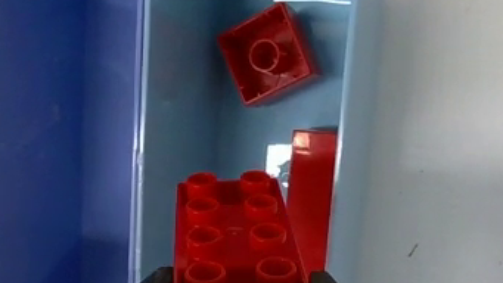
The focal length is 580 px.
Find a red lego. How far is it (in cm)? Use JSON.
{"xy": [267, 52], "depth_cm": 24.3}
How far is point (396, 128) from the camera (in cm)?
24.8
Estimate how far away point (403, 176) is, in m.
0.25
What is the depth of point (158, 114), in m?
0.21
